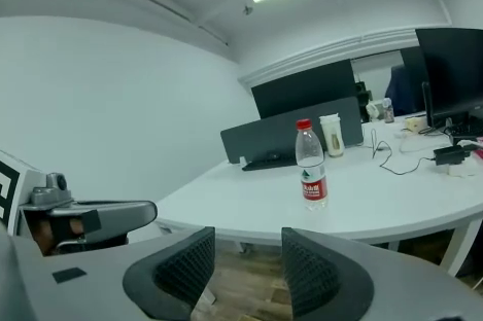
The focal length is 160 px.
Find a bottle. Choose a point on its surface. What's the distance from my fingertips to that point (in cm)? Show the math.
Where the fingertips would meet: pixel (244, 222), depth ~ 10.7 cm
Bottle: pixel (310, 158), depth ~ 33.5 cm
Forward = object depth - fingertip depth = 33.5 - 10.7 = 22.8 cm
Right of the fingertips ~ 13.2 cm
Down from the fingertips ~ -3.2 cm
Distance = sqrt(forward**2 + right**2 + down**2) = sqrt(22.8**2 + 13.2**2 + (-3.2)**2) = 26.5 cm
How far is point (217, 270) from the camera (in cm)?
104.4
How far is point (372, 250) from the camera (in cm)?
6.3
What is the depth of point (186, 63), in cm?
199.5
